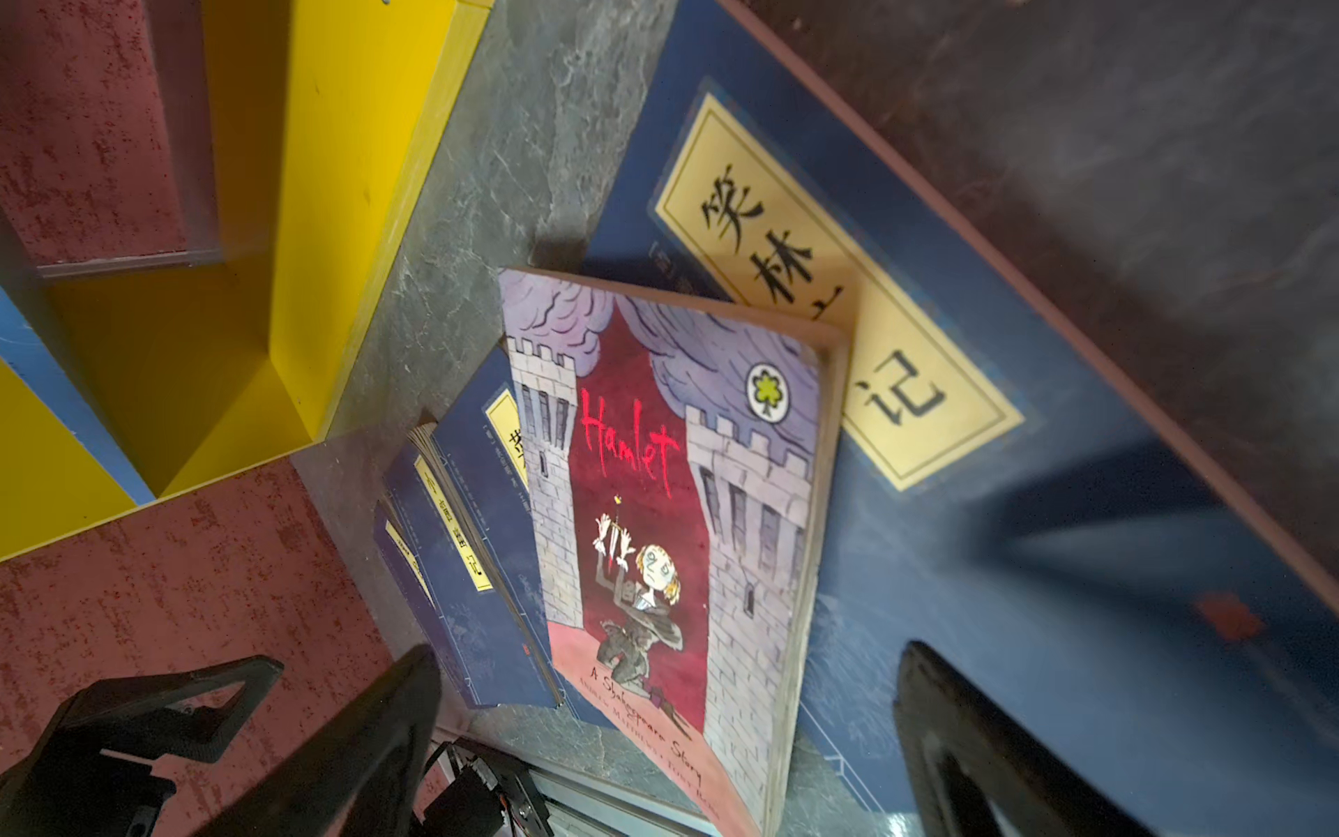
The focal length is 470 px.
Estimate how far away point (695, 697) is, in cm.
17.2
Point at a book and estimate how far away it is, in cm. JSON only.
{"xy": [681, 405], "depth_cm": 13.1}
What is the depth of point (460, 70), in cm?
17.1
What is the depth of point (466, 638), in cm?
35.4
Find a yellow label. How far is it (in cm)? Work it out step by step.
Location: (923, 411)
Edges: (679, 154), (963, 455)
Span in pixels = sqrt((963 - 679)^2 + (455 - 154)^2) = 414 px
Real span: about 9.0 cm
Depth = focal length * real span / span in pixels = 470 * 9.0 / 414 = 10.2 cm
